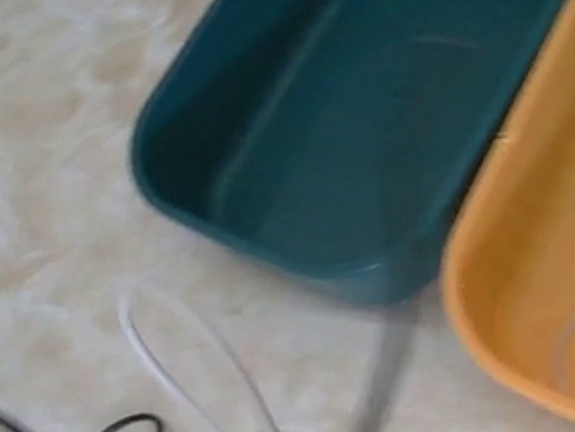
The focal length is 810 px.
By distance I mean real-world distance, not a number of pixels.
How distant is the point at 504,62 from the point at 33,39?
12.74 inches

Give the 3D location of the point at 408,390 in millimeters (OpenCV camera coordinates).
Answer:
(53, 77, 348)

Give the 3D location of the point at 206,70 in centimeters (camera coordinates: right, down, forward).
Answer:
(-4.0, -7.3, 41.2)

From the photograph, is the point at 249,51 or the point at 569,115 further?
the point at 249,51

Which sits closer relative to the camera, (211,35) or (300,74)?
(211,35)

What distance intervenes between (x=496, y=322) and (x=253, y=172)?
16.0cm

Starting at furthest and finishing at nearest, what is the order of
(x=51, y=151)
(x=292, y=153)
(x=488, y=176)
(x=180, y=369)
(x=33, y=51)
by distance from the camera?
(x=33, y=51) > (x=51, y=151) > (x=292, y=153) > (x=180, y=369) > (x=488, y=176)

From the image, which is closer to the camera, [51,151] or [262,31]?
[262,31]

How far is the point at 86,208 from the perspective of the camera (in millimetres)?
469

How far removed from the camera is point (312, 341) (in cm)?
37.6

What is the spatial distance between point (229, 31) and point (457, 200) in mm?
165

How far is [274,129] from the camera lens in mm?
441

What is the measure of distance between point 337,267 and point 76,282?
7.49 inches

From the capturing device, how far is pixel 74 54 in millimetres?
538

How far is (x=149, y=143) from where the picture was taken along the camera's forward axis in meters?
0.390

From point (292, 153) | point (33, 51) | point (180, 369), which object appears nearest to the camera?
point (180, 369)

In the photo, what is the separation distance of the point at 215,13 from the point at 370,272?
169 mm

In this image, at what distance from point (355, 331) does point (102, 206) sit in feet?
0.579

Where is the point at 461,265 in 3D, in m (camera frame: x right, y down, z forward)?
(0.065, 0.019, 0.298)

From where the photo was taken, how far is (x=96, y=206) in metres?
0.466

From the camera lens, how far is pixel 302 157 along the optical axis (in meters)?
0.426

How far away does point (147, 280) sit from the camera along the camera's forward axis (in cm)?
42.8

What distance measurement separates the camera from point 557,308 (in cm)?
33.6
